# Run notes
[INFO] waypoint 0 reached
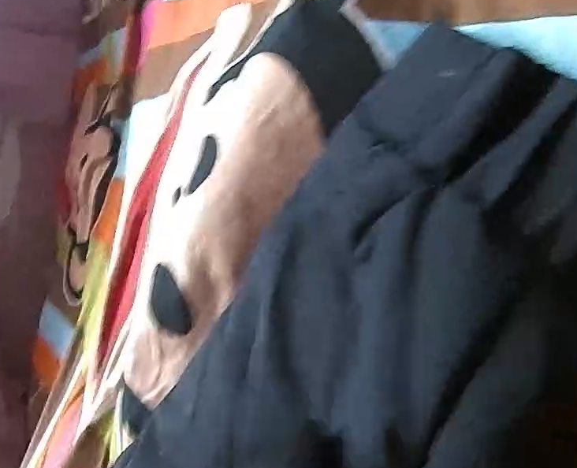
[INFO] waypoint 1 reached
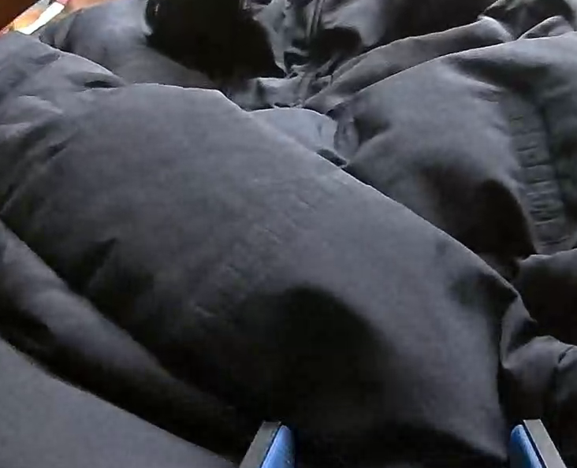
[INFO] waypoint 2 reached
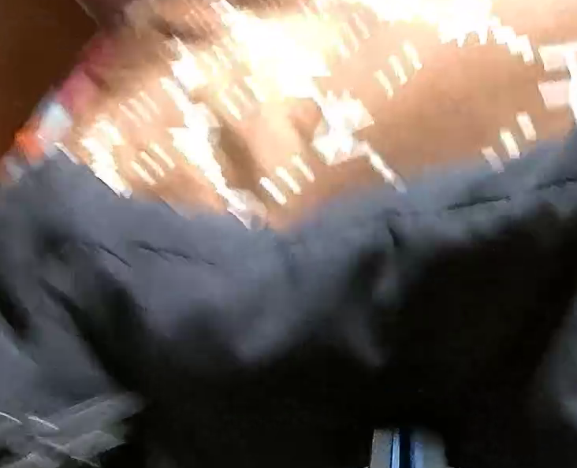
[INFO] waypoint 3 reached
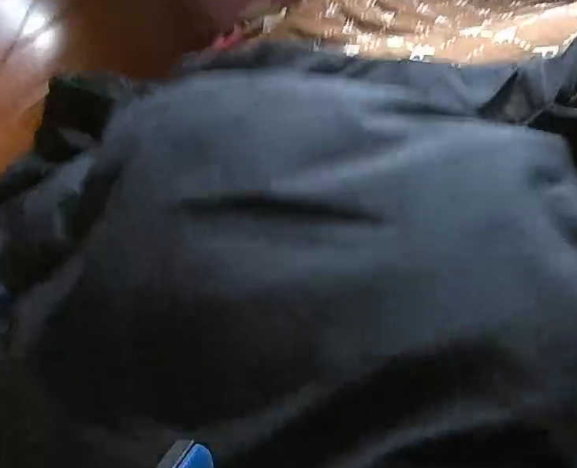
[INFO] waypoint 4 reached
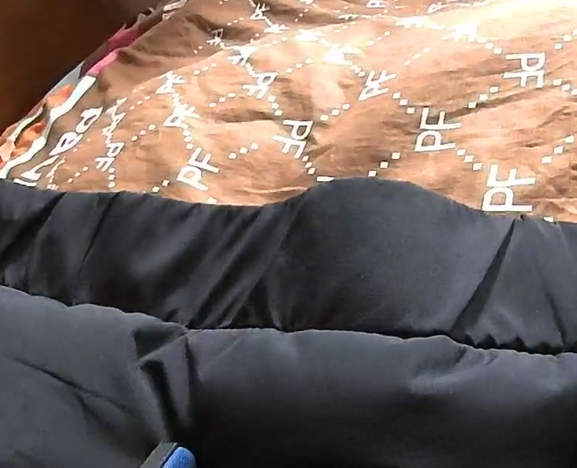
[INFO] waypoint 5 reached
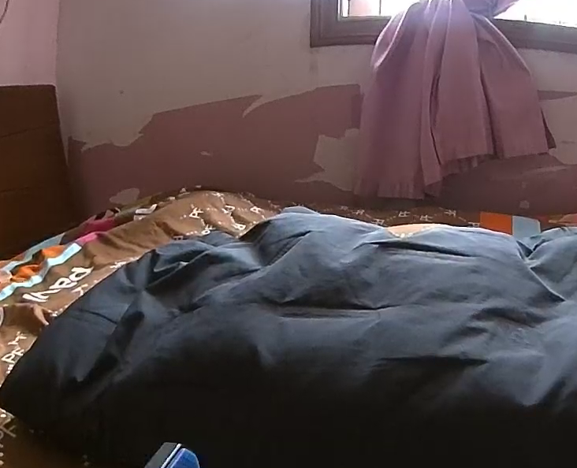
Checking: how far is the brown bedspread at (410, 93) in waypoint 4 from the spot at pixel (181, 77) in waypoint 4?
My estimate is 9.4 inches.
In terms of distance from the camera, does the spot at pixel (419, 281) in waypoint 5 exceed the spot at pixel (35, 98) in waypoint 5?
no
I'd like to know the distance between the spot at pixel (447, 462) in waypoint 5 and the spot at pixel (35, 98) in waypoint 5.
The distance is about 60.2 inches.
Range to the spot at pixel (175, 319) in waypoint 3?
5.5 inches, roughly.
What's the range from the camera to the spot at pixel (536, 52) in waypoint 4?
10.7 inches or so.
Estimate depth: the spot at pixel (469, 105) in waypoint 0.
It's about 4.7 inches away.
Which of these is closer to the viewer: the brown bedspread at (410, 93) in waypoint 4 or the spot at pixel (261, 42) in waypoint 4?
Looks like the brown bedspread at (410, 93) in waypoint 4.
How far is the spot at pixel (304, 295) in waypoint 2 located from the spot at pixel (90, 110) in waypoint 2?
Looks like 21.9 inches.
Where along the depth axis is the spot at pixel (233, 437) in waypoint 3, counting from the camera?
It's 4.8 inches away.
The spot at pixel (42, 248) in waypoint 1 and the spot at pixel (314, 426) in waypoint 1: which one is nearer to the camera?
The spot at pixel (314, 426) in waypoint 1 is closer.
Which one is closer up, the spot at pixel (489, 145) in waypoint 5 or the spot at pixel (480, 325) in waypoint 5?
That's the spot at pixel (480, 325) in waypoint 5.
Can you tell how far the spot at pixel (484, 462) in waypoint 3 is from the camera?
Estimated at 4.0 inches.
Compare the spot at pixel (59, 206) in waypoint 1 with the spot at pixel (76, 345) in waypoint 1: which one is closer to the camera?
The closer one is the spot at pixel (76, 345) in waypoint 1.
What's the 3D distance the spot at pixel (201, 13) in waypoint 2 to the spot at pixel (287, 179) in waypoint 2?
roughly 15.1 inches
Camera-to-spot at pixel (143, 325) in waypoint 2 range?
It's about 6.2 inches away.
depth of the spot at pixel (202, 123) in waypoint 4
The camera is 14.7 inches from the spot at pixel (202, 123) in waypoint 4.
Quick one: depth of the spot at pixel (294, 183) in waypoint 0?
About 7.9 inches.
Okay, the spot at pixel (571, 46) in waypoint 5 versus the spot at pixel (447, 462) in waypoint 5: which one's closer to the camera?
Closer: the spot at pixel (447, 462) in waypoint 5
